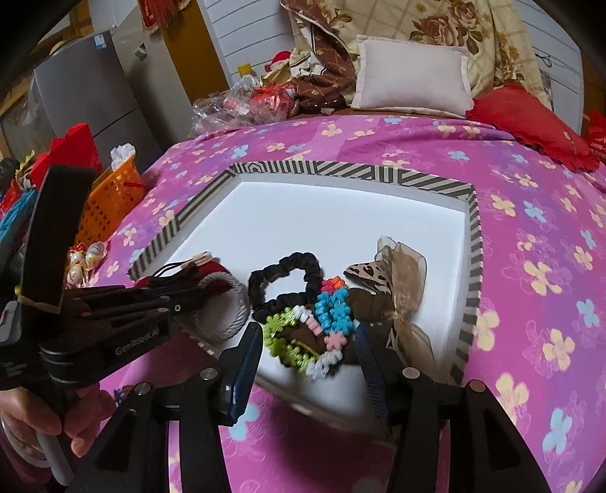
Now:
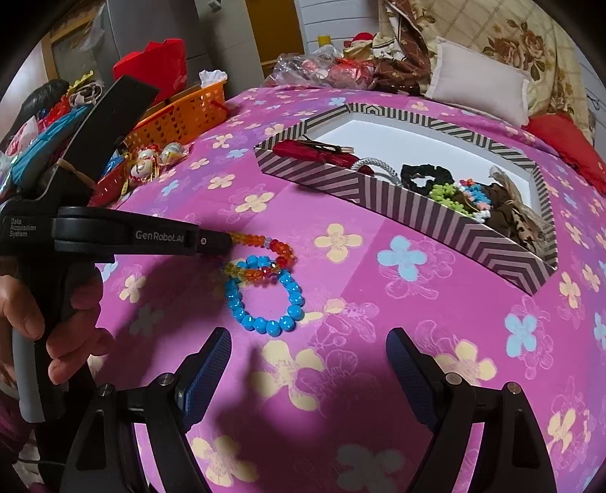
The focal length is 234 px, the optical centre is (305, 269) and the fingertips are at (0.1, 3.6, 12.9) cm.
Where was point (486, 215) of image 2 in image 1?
[334, 358]
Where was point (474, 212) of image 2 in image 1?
[312, 358]
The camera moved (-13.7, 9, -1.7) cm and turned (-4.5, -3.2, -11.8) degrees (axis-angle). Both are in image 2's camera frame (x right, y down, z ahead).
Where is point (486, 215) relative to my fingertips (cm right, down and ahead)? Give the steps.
In image 1: (334, 358)
Lens distortion: too large to triangulate
Depth by eye: about 14.6 cm
Right of the camera: about 15.0 cm
Down from the camera: about -4.5 cm
Offset = (right, down, depth) - fingertips = (15.0, -4.5, 14.6) - (0.1, 3.6, 12.9) = (14.9, -8.1, 1.7) cm
Between the fingers? no
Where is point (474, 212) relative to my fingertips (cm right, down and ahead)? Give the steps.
In image 1: (312, 358)
Lens distortion: too large to triangulate
Depth by eye: about 15.7 cm
Right of the camera: about 14.4 cm
Down from the camera: about -4.9 cm
Offset = (right, down, depth) - fingertips = (14.4, -4.9, 15.7) - (0.1, 3.6, 12.9) = (14.3, -8.5, 2.8) cm
Between the fingers? no
